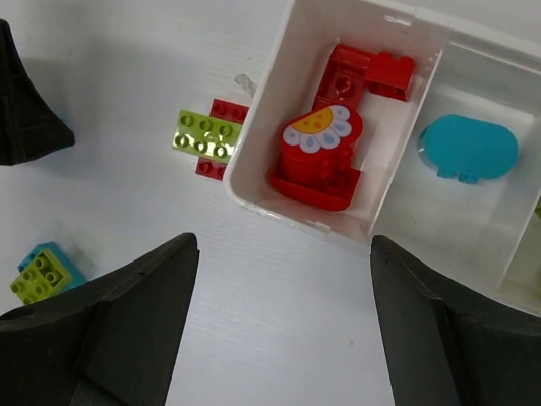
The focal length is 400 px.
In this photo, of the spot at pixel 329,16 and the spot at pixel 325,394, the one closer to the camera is the spot at pixel 329,16.
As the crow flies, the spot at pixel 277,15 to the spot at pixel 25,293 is 317 millimeters.
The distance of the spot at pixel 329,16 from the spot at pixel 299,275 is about 200 millimeters.
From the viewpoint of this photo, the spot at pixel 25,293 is 355 millimeters away.
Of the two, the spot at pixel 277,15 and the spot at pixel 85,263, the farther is the spot at pixel 85,263.
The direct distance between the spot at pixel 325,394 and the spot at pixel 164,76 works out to 307 millimeters.
